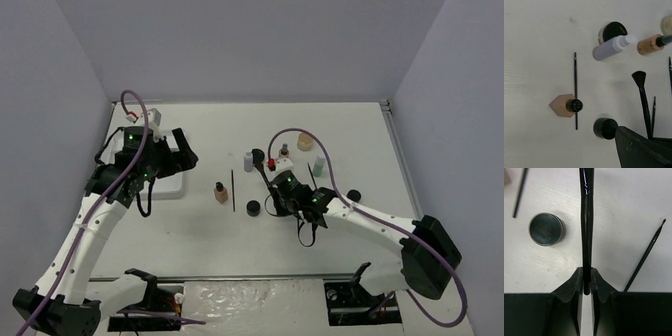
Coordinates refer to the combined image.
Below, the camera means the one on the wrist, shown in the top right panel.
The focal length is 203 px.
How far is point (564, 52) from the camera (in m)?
0.42
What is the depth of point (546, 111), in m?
0.40
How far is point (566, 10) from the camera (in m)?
0.42
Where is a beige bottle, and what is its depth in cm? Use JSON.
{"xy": [566, 105], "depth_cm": 32.4}
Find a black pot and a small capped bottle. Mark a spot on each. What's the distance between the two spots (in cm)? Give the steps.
Black pot: pixel (613, 30), depth ≈ 43.4 cm
Small capped bottle: pixel (654, 43), depth ≈ 43.4 cm
Offset across the image ≈ 9.1 cm
Depth offset = 43.4 - 43.4 = 0.0 cm
Total distance = sqrt(offset across the image^2 + depth offset^2) = sqrt(9.1^2 + 0.0^2) = 9.1 cm
